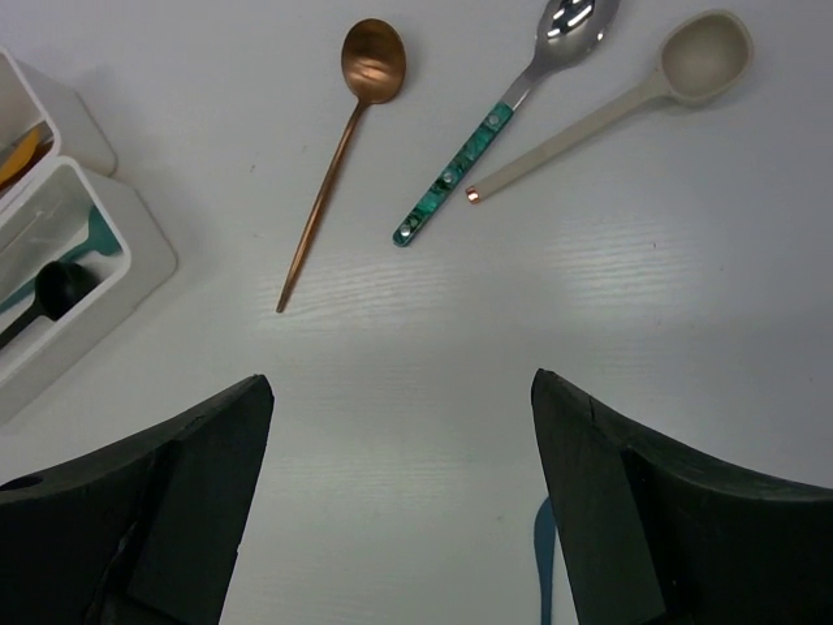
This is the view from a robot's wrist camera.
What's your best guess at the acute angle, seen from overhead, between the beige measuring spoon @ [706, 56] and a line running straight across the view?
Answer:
34°
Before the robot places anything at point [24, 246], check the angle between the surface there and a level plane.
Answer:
87°
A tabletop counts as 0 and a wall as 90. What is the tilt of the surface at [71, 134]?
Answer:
80°
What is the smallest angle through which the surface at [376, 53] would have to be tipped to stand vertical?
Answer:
71°
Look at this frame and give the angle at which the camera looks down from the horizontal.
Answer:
75°
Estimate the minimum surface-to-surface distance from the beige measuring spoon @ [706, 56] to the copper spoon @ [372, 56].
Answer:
3.0 inches
